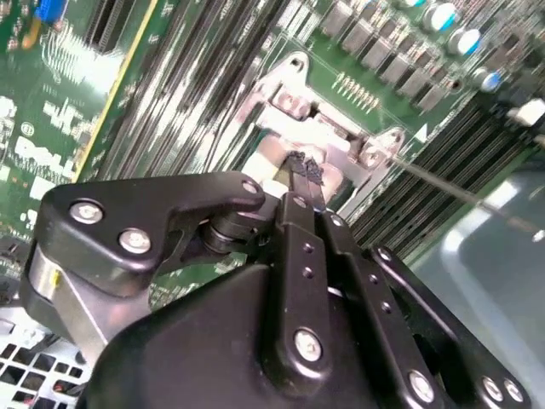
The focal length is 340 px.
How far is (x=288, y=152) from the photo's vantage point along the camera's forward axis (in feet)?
0.49

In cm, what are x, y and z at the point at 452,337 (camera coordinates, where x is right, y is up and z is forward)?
(5.0, -3.7, 9.2)

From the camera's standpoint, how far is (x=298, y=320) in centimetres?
6.6

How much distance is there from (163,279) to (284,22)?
14.9cm

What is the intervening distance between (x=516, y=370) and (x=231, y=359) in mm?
128

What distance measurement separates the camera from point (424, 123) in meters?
0.15

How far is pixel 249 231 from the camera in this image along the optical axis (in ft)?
0.36

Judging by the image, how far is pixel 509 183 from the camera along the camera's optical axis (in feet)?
0.55

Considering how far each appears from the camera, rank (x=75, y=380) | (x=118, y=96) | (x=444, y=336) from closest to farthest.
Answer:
1. (x=444, y=336)
2. (x=118, y=96)
3. (x=75, y=380)

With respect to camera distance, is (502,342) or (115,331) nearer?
(115,331)

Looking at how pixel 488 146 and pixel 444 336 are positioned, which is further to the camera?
pixel 488 146

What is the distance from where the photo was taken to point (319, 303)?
2.90 inches

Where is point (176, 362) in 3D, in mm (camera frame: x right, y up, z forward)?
(-15, -26, 55)

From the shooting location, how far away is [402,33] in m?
0.13

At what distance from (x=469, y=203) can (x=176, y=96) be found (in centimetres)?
15.2

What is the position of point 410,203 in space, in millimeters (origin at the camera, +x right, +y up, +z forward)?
(71, 0, 172)

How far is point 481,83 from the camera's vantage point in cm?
13.9

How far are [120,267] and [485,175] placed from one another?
169 millimetres

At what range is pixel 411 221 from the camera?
17.7 cm

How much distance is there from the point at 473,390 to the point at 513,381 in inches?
0.71

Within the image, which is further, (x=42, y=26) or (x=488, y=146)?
(x=488, y=146)

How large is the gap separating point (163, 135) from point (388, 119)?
0.328ft

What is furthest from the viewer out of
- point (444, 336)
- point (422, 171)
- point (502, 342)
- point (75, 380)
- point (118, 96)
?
point (75, 380)
